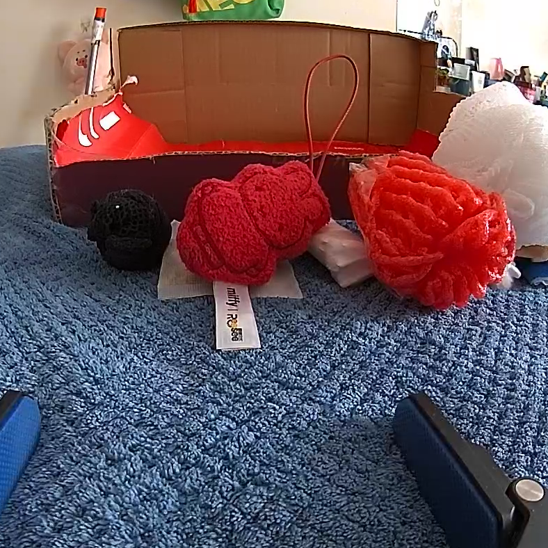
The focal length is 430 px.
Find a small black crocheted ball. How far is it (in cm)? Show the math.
Pixel: (131, 228)
Edges: (129, 189), (129, 270)
Apparent size = 270 - 189 = 81 px
Actual size ≈ 3.5 cm
Depth = focal length * actual size / apparent size = 430 * 3.5 / 81 = 18.6 cm
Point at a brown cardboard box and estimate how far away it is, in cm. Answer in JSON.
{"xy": [219, 90], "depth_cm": 43.7}
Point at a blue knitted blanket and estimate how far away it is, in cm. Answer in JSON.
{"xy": [215, 529], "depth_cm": 7.7}
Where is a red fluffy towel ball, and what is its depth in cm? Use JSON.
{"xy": [439, 237], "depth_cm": 13.6}
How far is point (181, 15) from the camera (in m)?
1.22
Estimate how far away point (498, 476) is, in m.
0.06
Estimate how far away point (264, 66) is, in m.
0.43
